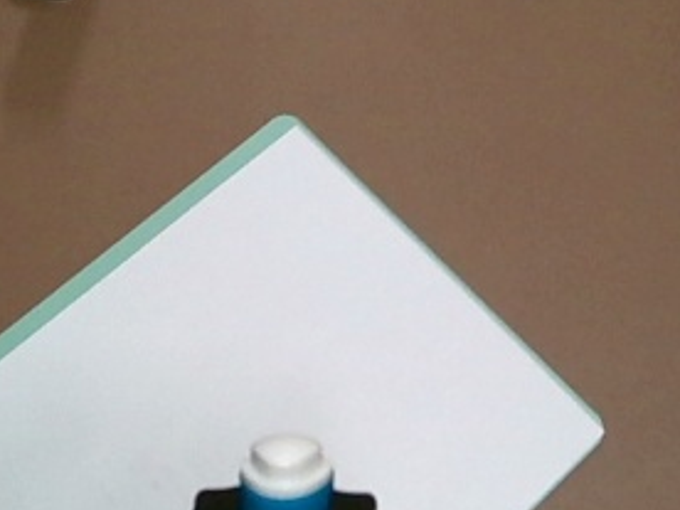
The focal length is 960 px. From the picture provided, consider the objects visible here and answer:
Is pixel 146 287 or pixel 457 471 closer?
pixel 457 471

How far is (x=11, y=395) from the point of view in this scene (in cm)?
44.0

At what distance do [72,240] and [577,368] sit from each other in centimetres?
24.9

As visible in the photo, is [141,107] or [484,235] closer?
[484,235]

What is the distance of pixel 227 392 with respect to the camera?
1.435ft

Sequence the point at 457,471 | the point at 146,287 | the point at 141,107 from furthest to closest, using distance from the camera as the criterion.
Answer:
the point at 141,107
the point at 146,287
the point at 457,471

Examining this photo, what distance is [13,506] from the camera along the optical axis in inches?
16.61

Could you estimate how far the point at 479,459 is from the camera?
1.391 ft

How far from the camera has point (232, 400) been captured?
17.18 inches

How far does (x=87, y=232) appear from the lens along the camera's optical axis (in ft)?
1.542

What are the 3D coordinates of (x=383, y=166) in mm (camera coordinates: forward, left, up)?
(478, -22, 45)

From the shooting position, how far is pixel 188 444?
1.409 feet

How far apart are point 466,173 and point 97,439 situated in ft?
0.709

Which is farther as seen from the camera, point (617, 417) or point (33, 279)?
point (33, 279)

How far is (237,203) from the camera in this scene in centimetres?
47.1

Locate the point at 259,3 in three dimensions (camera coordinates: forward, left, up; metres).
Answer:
(0.515, 0.044, 0.137)

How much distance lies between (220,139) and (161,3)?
92 millimetres

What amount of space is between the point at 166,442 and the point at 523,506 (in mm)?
159

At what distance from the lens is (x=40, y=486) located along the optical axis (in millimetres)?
425

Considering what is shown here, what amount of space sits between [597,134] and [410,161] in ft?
0.318

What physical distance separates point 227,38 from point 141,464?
22.6 cm

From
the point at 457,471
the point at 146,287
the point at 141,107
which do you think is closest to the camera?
the point at 457,471

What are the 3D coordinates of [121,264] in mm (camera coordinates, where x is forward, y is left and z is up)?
(462, 105, -4)
